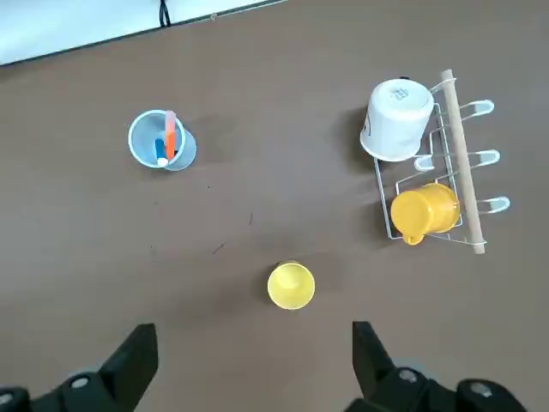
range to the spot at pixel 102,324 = 24.6 inches
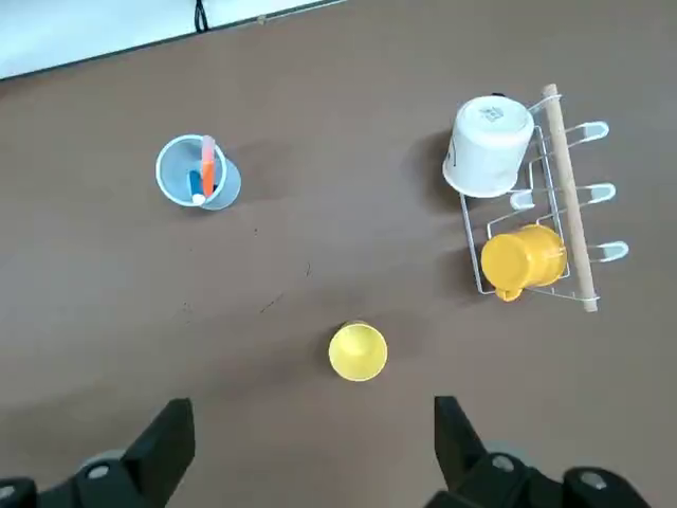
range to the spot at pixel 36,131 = 24.1 inches
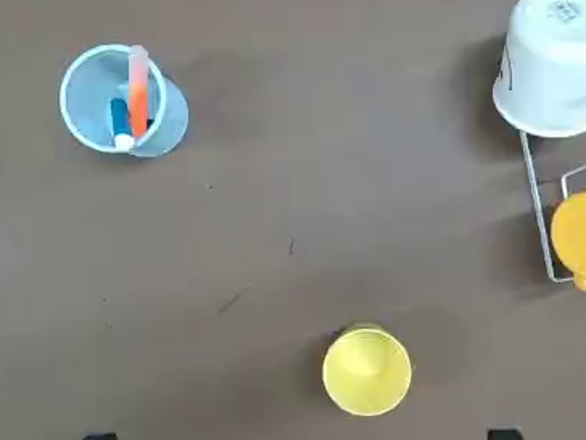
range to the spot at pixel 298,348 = 24.5 inches
